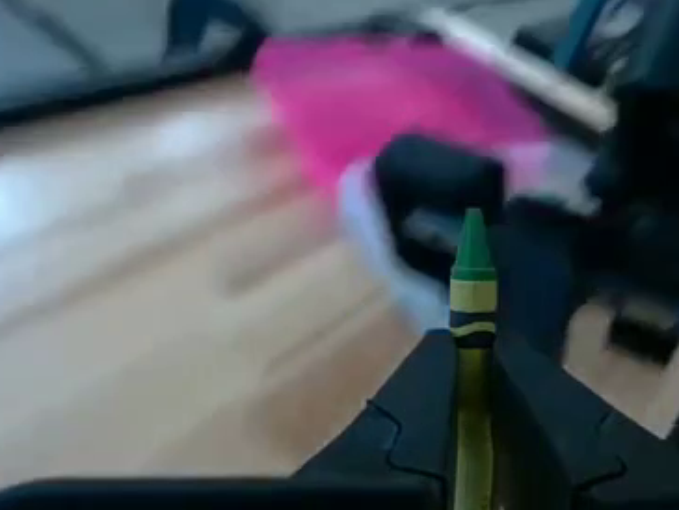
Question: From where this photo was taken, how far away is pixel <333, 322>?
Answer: 333 mm

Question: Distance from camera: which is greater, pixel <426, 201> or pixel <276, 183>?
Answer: pixel <276, 183>

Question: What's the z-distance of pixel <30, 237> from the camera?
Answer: 335 mm

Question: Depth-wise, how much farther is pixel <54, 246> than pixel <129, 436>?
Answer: 70 mm

